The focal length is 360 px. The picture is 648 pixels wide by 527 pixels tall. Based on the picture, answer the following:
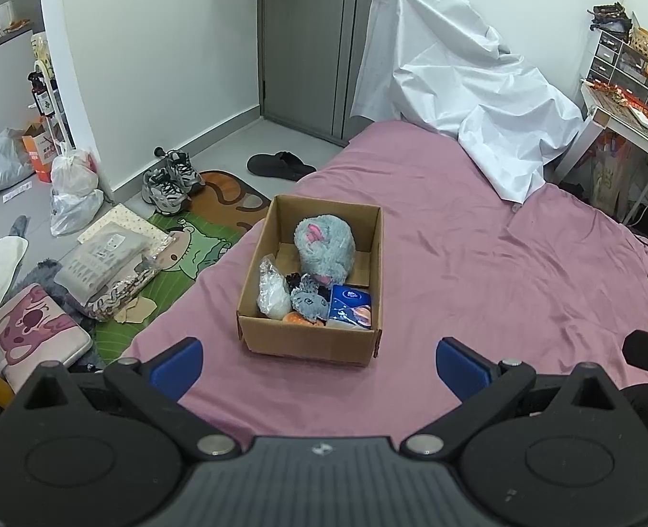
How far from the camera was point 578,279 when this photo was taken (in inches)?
20.14

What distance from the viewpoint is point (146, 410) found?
0.220 feet

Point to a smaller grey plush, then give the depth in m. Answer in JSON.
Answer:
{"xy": [308, 302], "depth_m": 0.419}

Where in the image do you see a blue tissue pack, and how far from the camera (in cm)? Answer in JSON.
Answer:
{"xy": [350, 307], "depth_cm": 41.2}

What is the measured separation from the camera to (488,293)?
491 millimetres

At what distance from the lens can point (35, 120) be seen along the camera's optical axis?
3.829 feet

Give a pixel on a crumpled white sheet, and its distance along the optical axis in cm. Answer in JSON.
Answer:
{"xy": [459, 88], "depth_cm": 82.7}

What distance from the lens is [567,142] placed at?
0.711m

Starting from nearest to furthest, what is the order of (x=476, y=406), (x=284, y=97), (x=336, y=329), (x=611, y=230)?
(x=476, y=406)
(x=336, y=329)
(x=611, y=230)
(x=284, y=97)

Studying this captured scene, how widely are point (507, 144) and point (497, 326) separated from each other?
558mm

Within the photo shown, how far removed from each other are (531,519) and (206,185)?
1426 mm

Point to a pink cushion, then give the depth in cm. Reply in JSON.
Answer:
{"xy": [33, 328], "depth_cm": 74.3}

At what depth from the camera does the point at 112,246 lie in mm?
1006

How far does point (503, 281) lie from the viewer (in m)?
0.505

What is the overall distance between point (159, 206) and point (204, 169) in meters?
0.304

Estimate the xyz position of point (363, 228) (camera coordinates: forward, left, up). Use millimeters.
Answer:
(497, -55, 49)

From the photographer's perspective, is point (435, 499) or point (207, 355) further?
point (207, 355)

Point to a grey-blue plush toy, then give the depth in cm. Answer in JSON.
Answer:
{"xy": [323, 244], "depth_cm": 45.9}

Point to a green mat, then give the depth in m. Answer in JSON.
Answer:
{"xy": [188, 249], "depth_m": 1.101}

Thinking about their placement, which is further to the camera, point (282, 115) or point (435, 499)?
point (282, 115)

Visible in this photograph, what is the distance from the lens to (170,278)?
1022 millimetres

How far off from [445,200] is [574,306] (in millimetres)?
305

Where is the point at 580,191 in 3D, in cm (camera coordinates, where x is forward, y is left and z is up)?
(102.6, -93.3, 25.4)
